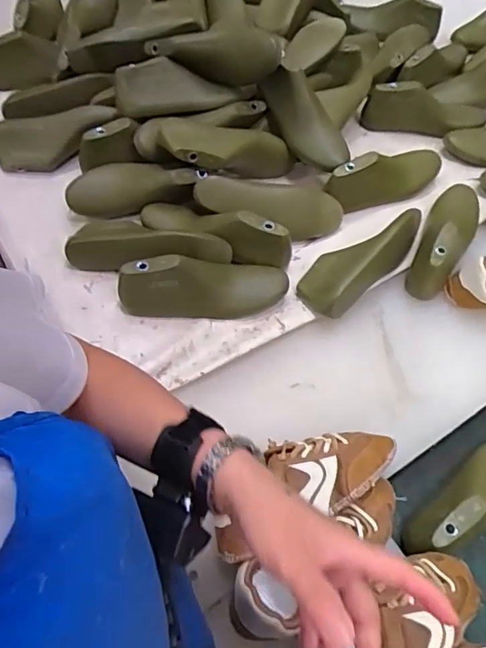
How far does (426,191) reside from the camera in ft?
2.823

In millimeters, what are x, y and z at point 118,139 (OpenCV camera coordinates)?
(-195, -290, 762)

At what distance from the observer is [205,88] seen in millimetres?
802

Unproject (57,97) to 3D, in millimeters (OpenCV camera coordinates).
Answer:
(-327, -399, 853)

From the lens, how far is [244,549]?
50.1 cm

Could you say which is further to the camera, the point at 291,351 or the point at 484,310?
the point at 484,310

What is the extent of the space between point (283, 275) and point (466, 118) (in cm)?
53.4

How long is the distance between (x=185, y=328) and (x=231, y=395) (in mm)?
118

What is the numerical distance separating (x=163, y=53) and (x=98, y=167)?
21.1 cm

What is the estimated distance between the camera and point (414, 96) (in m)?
0.903

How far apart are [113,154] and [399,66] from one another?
0.578 metres

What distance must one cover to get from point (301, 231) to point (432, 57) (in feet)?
1.625

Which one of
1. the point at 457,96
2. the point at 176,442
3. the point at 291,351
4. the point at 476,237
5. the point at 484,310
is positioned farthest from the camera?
the point at 457,96

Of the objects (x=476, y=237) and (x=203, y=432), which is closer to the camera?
(x=203, y=432)

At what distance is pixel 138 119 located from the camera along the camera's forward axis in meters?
0.776

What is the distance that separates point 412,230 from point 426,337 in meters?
0.166

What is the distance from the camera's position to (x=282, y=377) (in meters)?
0.660

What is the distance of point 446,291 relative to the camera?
0.751 metres

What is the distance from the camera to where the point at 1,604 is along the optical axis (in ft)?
0.665

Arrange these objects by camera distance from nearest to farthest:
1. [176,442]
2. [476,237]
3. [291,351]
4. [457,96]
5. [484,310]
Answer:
1. [176,442]
2. [291,351]
3. [484,310]
4. [476,237]
5. [457,96]

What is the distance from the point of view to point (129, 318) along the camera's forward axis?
0.695 meters

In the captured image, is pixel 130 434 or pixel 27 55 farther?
pixel 27 55

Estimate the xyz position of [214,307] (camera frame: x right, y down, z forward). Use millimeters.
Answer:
(-40, -23, 690)
